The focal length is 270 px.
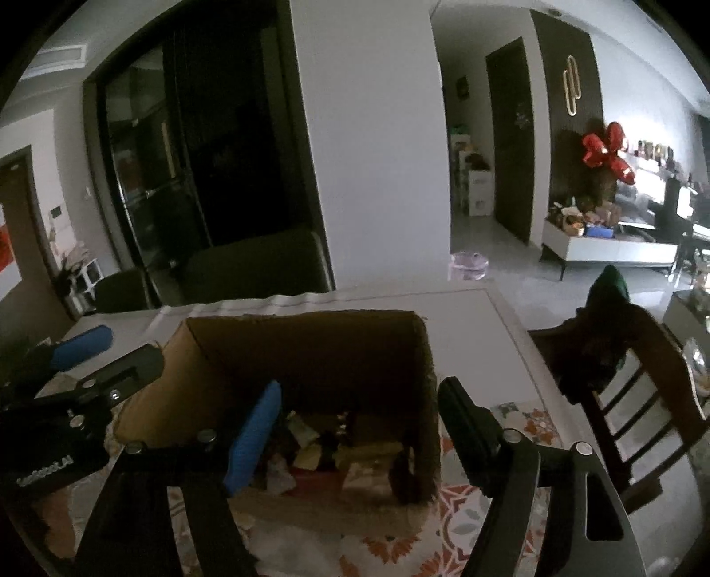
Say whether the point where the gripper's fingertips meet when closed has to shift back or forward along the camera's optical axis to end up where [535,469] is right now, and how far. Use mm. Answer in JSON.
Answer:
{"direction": "back", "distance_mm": 75}

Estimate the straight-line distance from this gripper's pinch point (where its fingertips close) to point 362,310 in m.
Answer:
0.092

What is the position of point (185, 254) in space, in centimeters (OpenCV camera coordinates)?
(-111.2, -32.5, 147.9)

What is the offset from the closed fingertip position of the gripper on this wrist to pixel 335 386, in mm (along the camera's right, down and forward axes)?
(-25, 44, 133)

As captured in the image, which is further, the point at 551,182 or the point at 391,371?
the point at 551,182

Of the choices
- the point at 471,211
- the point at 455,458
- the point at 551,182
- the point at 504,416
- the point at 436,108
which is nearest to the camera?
the point at 455,458

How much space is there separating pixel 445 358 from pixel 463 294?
0.170m

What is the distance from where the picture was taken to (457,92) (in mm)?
2794

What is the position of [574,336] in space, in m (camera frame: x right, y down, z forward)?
(0.395, 0.056, 0.387)

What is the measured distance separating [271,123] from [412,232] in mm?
908

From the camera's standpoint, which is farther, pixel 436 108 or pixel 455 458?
pixel 436 108

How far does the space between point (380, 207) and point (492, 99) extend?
2543 millimetres

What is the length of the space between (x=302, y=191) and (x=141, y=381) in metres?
1.369

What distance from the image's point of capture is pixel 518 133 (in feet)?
6.323

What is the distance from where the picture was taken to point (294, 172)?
1.255 meters

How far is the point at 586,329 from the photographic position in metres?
0.373

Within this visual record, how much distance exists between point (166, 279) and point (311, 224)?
3.767 feet

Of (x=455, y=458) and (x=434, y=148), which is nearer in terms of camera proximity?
(x=455, y=458)

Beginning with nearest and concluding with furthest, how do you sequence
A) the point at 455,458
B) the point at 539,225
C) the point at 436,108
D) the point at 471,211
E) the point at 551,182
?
the point at 455,458 → the point at 436,108 → the point at 551,182 → the point at 539,225 → the point at 471,211

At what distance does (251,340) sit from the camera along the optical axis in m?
0.238

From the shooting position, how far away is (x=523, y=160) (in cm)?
198.8

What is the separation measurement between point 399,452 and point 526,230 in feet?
8.846

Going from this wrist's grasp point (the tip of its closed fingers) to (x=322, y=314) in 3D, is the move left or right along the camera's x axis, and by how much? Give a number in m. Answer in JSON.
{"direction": "left", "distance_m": 0.031}

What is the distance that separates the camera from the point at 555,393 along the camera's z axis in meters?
0.268

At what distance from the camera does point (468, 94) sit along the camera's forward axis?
2.625 m

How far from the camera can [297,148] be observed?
1.083m

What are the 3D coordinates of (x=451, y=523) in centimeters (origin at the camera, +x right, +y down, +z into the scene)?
(8.4, 19.9, 18.2)
